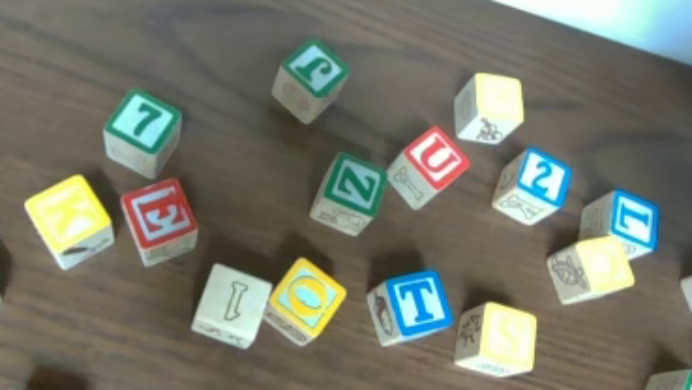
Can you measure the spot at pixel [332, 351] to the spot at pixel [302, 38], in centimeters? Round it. 20 cm
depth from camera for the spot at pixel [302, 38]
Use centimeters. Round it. 39 cm
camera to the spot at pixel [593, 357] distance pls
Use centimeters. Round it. 36 cm
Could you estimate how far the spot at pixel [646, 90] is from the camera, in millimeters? 460 mm
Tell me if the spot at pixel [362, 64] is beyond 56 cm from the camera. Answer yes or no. no
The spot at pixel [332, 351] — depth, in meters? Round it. 0.32 m
